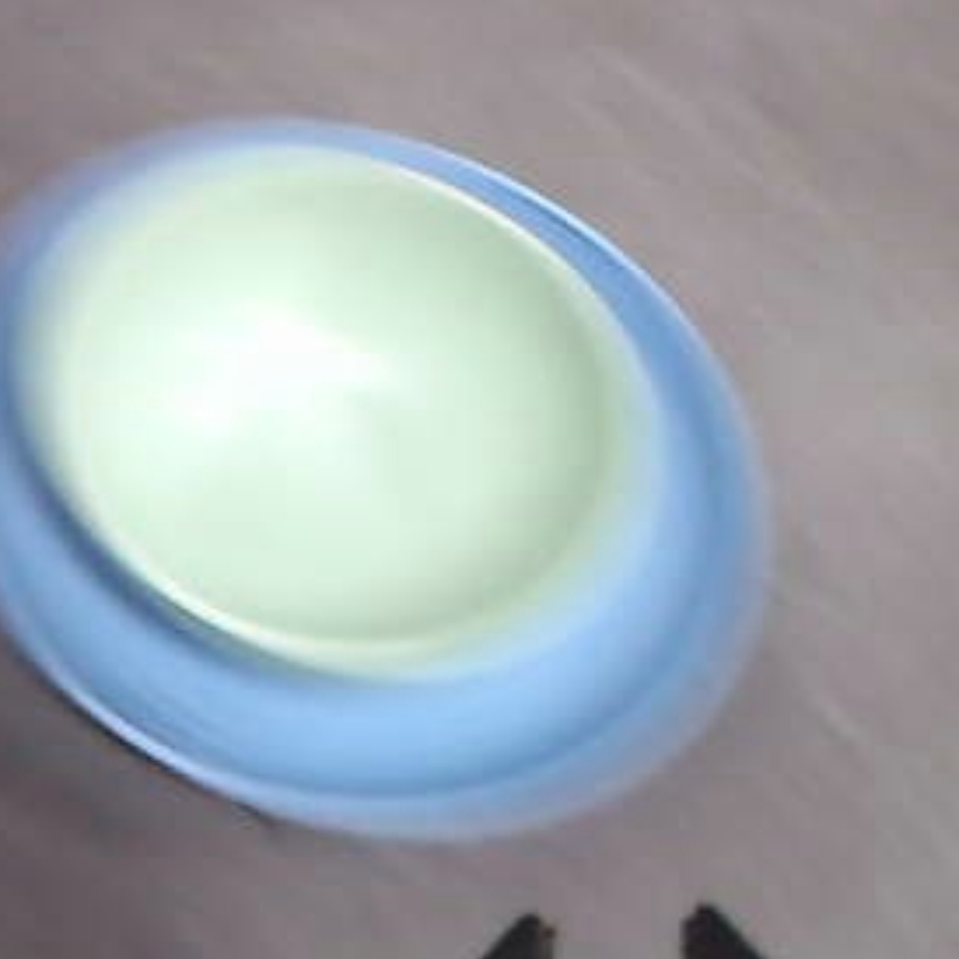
(1) Does the green bowl fit in 7 cm of space side to side? Format: JSON
Solution: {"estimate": false}
(2) depth from camera for the green bowl
Give it in cm. No need to be exact. Format: JSON
Solution: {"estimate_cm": 42}
(3) Camera distance of the blue plate in cm? No need to be exact. Format: JSON
Solution: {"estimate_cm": 39}
